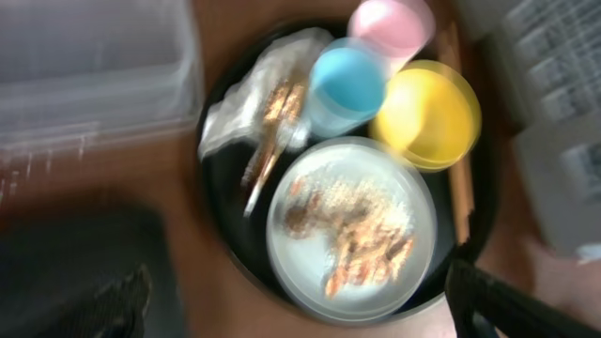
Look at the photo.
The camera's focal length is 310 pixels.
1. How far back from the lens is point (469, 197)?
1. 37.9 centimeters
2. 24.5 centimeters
1
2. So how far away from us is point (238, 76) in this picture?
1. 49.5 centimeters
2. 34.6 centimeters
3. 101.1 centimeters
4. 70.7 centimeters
2
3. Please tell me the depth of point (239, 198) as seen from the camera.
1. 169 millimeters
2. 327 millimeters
2
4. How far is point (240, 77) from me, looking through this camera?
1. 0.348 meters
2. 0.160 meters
1
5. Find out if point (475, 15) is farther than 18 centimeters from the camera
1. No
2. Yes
2
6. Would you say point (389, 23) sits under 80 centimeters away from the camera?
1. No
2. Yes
2
